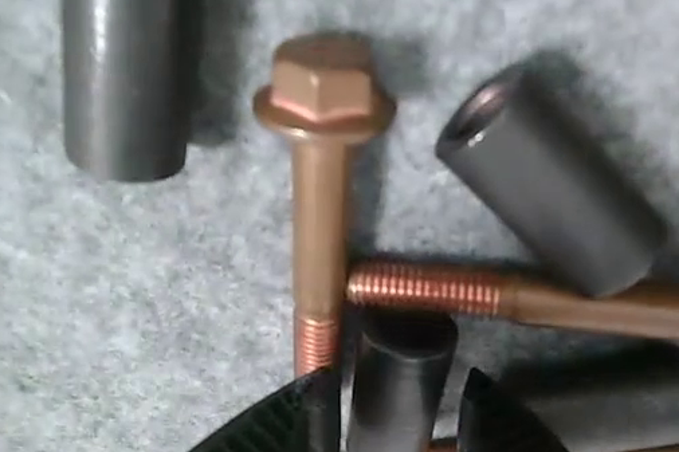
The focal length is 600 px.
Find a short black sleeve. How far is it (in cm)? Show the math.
Pixel: (401, 393)
Edge pixels: (352, 389), (440, 399)
Apparent size = sqrt((440 - 352)^2 + (399 - 389)^2) = 89 px
True size ≈ 1.7 cm
Distance = focal length * true size / apparent size = 600 * 1.7 / 89 = 11.5 cm
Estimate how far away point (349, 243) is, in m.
0.112
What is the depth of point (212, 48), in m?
0.093
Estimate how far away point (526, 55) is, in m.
0.090
